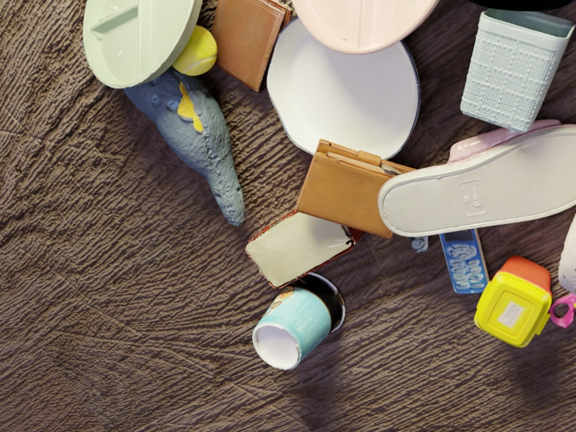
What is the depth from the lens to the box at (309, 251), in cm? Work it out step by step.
Edges: (272, 286), (361, 231)
Physical span parallel to the image plane ≈ 14.9 cm
Span in the image = √((361 − 272)² + (286 − 231)²) = 105 px
Focal length ≈ 630 px
Depth = focal length × physical span ÷ span in the image = 630 × 14.9 ÷ 105 = 89.4 cm
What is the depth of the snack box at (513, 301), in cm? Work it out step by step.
Edges: (537, 264), (497, 338)
Physical span parallel to the image plane ≈ 10.6 cm
Span in the image = √((537 − 497)² + (338 − 264)²) = 84 px
Depth = focal length × physical span ÷ span in the image = 630 × 10.6 ÷ 84 = 79.5 cm
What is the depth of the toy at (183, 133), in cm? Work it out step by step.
Edges: (131, 86), (242, 223)
Physical span parallel to the image plane ≈ 24.9 cm
Span in the image = √((242 − 131)² + (223 − 86)²) = 176 px
Depth = focal length × physical span ÷ span in the image = 630 × 24.9 ÷ 176 = 89.1 cm
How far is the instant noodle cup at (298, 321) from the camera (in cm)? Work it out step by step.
Edges: (259, 356), (337, 287)
Physical span parallel to the image plane ≈ 15.3 cm
Span in the image = √((337 − 259)² + (356 − 287)²) = 104 px
Depth = focal length × physical span ÷ span in the image = 630 × 15.3 ÷ 104 = 92.7 cm
